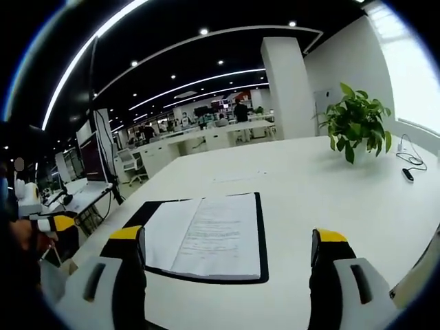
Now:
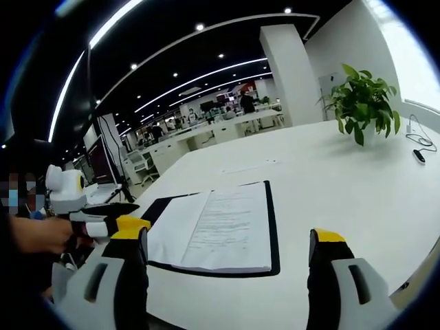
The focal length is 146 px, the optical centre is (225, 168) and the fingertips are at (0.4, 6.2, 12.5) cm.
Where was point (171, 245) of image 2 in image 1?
[161, 250]
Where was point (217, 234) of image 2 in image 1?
[208, 242]
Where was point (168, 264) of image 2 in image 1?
[159, 268]
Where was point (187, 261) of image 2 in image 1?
[177, 266]
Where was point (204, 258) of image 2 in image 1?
[195, 264]
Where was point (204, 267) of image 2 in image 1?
[195, 273]
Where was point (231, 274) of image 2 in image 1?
[221, 281]
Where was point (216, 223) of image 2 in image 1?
[207, 231]
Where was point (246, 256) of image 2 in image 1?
[236, 264]
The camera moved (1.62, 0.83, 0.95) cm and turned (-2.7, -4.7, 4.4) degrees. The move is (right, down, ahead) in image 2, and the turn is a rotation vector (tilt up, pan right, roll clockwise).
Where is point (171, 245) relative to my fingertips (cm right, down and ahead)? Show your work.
In image 1: (161, 250)
Lens distortion: too large to triangulate
Depth ≈ 31.1 cm
Right of the camera ≈ -13.6 cm
Down from the camera ≈ 19.3 cm
Offset = (right, down, depth) - fingertips = (-13.6, 19.3, 31.1) - (0.4, 6.2, 12.5) = (-14.0, 13.1, 18.6) cm
Between the fingers? no
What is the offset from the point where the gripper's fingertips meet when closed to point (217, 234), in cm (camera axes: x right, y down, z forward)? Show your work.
In image 1: (208, 242)
Lens distortion: small
With the camera's turn undone = (208, 242) rotated by (2.7, 4.7, -4.4) degrees = (226, 234)
Shift in x = 226 - 217 = 9 px, too small to triangulate
Depth ≈ 31.1 cm
Right of the camera ≈ -1.8 cm
Down from the camera ≈ 15.2 cm
Offset = (right, down, depth) - fingertips = (-1.8, 15.2, 31.1) - (0.4, 6.2, 12.5) = (-2.2, 9.0, 18.6) cm
Between the fingers? no
